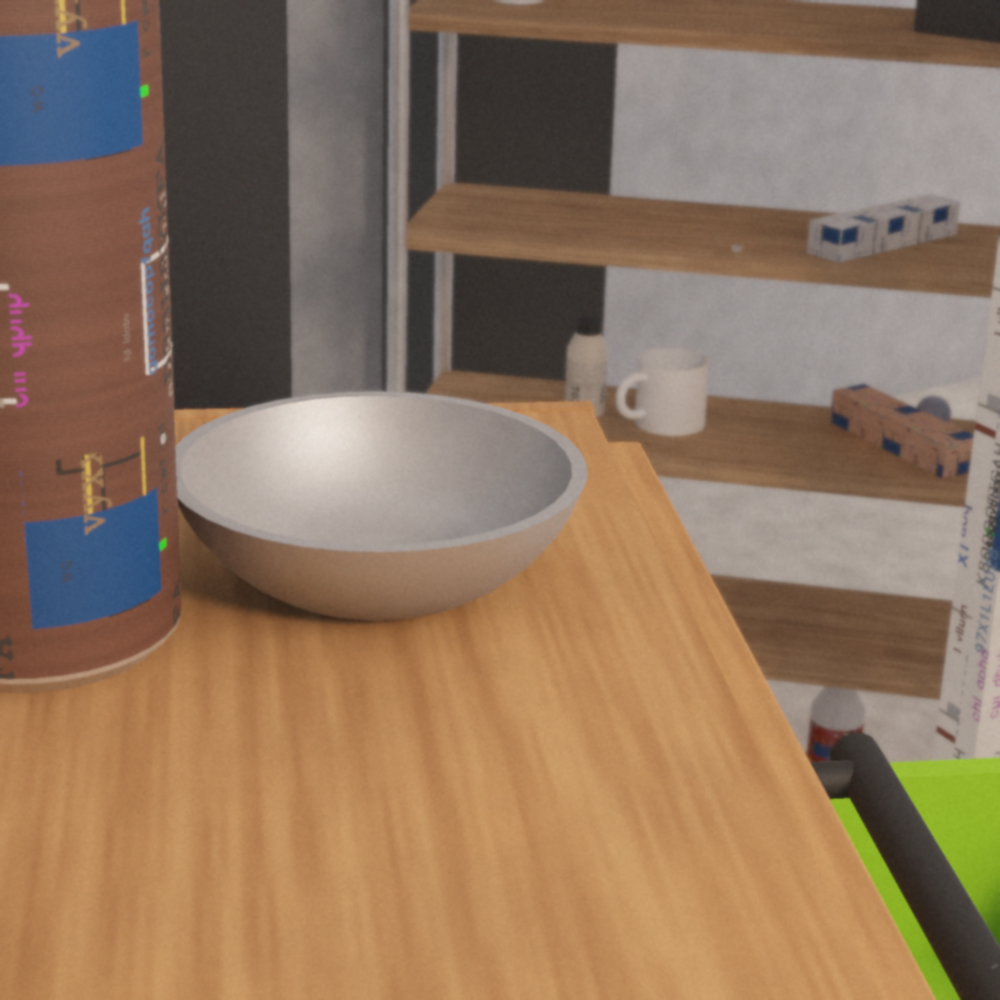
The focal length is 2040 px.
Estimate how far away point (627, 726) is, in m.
0.360
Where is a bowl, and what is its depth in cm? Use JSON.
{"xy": [377, 498], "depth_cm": 43.3}
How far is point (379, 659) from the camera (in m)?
0.380
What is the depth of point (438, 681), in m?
0.373
